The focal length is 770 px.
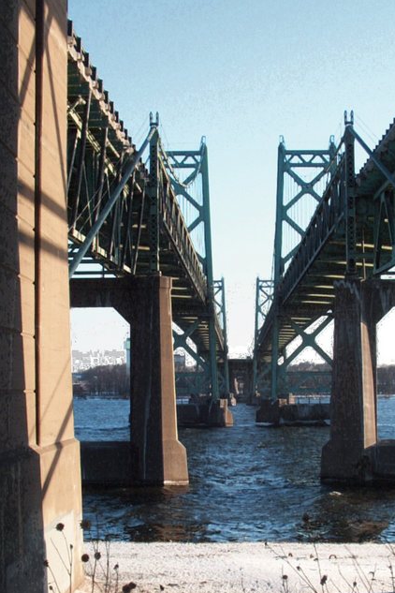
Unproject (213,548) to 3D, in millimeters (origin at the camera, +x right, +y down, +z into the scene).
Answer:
(197, 3106, 9246)

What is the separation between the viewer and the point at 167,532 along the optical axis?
52.2 feet

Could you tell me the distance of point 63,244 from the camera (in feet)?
23.0

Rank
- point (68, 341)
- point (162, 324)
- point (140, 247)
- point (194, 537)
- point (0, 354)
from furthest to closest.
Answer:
point (140, 247) > point (162, 324) > point (194, 537) > point (68, 341) > point (0, 354)

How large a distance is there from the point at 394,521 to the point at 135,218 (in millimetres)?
16085

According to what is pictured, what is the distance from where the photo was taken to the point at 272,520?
677 inches

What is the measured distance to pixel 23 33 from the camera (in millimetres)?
6048

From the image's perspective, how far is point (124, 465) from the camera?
23.3 meters

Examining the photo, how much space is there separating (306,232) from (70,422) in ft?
109

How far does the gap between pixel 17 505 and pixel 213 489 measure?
59.7ft

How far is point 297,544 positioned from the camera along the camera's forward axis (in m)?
10.3

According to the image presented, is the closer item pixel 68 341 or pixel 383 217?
pixel 68 341

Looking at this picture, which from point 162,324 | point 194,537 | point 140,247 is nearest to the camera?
point 194,537

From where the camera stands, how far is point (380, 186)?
25285mm

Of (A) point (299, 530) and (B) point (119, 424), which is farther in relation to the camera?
(B) point (119, 424)

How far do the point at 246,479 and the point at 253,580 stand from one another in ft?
61.1

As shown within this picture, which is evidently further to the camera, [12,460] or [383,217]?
[383,217]

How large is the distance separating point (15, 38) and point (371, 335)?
67.7ft

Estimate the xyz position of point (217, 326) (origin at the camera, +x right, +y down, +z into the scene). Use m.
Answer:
(1.72, 2.57, 65.17)

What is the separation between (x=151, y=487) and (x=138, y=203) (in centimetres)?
1044

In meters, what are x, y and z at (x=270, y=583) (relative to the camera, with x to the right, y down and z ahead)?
(0.68, 2.72, 7.05)

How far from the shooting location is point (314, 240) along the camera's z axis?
3487 cm

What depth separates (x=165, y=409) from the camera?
2400 centimetres
